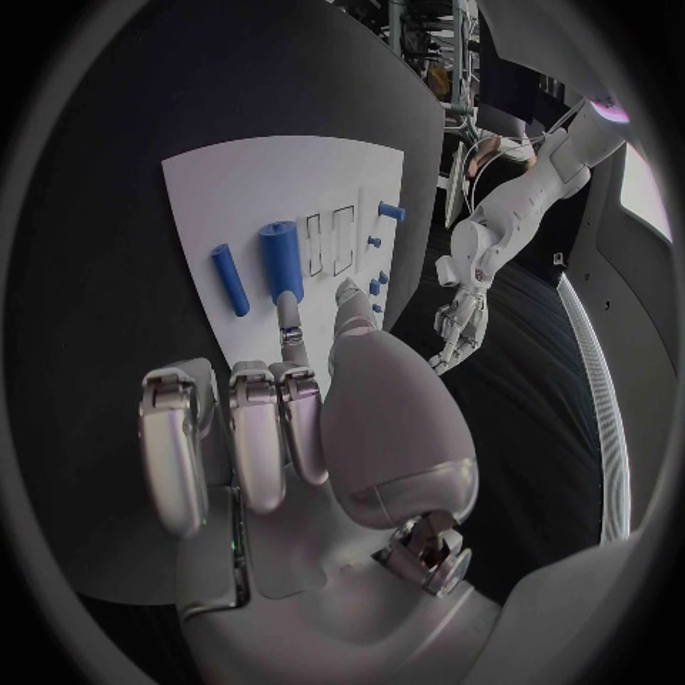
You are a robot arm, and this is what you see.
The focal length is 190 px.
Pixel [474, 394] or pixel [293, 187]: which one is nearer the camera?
pixel [293, 187]
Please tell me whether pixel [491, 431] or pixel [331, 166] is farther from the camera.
pixel [491, 431]
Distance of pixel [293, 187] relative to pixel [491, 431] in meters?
1.026 metres
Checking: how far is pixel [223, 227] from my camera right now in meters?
0.122 metres
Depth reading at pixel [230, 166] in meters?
0.107 metres
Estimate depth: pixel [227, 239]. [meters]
0.129 metres
